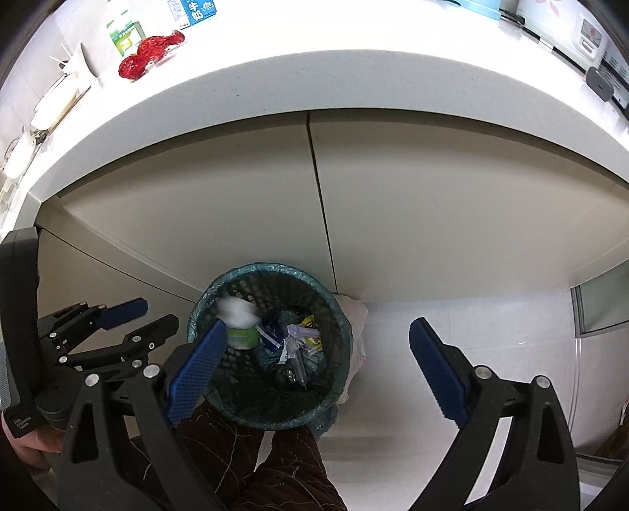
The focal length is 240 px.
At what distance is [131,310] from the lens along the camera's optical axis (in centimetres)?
17.2

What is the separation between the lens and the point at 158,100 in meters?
0.098

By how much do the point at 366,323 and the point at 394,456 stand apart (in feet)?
1.823

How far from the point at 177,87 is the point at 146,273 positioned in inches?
20.13

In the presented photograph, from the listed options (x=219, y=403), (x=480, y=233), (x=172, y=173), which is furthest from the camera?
(x=219, y=403)

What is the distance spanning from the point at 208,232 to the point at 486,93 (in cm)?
34.0

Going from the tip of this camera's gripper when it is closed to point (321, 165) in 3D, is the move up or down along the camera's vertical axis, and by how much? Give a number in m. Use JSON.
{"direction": "up", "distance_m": 0.112}

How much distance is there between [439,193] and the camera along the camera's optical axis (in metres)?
0.212

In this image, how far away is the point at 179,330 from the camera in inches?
22.93

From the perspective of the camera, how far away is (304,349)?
547 millimetres

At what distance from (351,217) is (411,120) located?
5.58 inches

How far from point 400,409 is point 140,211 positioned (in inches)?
36.78

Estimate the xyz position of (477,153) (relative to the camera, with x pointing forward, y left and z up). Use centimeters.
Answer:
(15.3, -12.7, 8.4)

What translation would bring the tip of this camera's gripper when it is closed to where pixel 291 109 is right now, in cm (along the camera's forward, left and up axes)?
(-0.9, 1.7, 12.1)

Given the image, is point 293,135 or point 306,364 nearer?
point 293,135

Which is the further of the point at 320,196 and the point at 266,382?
the point at 266,382

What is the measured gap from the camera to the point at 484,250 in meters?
0.325

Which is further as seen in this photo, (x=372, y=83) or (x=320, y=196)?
(x=320, y=196)

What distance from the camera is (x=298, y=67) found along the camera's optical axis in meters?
0.093

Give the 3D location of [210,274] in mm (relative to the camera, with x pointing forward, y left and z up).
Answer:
(518, 253, -42)

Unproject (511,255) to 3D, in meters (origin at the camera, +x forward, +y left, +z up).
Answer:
(0.338, -0.344, 0.002)

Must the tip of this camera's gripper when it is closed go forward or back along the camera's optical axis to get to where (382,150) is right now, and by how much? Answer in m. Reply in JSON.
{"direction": "forward", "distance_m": 0.040}

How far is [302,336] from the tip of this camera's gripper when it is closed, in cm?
45.5

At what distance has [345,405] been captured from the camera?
2.456ft

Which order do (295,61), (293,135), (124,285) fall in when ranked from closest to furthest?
(295,61), (293,135), (124,285)

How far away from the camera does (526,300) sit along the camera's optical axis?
2.475 ft

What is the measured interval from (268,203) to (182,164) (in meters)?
0.100
